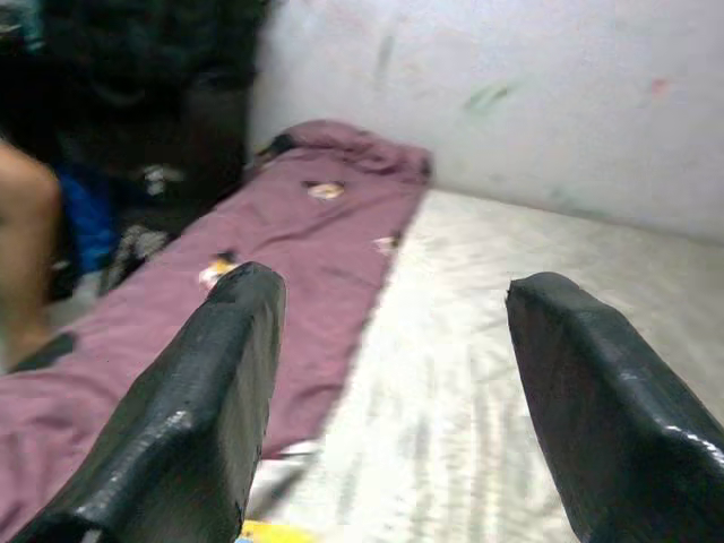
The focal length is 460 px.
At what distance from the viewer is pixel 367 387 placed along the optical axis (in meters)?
0.64

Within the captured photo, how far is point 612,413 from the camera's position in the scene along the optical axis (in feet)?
0.20

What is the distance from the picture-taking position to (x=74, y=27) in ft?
3.26

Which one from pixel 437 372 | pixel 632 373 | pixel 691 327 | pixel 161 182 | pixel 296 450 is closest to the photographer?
pixel 632 373

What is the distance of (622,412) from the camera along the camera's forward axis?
2.39 inches

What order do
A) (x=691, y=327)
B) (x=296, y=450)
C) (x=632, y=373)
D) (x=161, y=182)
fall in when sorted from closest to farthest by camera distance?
(x=632, y=373) < (x=296, y=450) < (x=691, y=327) < (x=161, y=182)

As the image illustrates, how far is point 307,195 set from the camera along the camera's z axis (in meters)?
1.15

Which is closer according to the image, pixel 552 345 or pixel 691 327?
pixel 552 345

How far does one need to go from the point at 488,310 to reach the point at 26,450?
69.3 cm

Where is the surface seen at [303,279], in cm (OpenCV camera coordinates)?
(-10.1, 2.4, 82.6)

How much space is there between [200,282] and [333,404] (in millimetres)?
340

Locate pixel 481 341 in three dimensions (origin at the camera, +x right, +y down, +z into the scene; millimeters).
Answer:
(199, 123, 768)

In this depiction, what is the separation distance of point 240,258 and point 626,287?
81.2 cm

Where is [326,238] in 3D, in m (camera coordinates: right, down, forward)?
(-0.071, -0.059, 0.966)

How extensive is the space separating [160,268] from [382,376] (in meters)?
0.44

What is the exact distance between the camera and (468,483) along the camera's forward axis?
0.52m

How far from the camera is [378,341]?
0.73 metres

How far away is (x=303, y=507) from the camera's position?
0.47 metres

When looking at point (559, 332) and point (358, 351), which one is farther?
point (358, 351)

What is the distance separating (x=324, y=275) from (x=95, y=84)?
2.283 feet

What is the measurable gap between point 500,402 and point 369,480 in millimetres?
234

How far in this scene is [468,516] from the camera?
0.49m

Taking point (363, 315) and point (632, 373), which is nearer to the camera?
point (632, 373)
